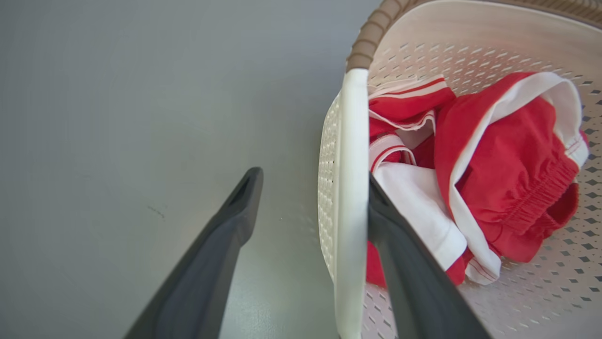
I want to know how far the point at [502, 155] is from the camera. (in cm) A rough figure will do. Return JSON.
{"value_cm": 16}
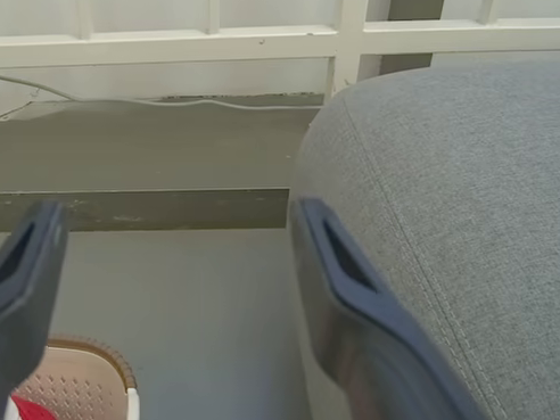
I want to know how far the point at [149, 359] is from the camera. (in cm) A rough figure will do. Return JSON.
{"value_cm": 65}
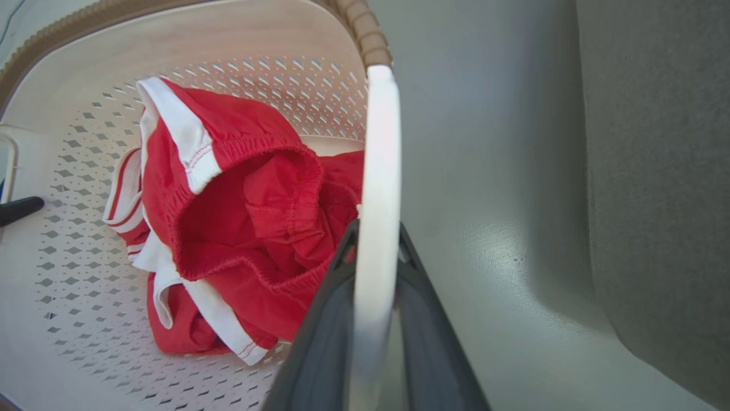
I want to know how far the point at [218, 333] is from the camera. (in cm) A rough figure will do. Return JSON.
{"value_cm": 20}
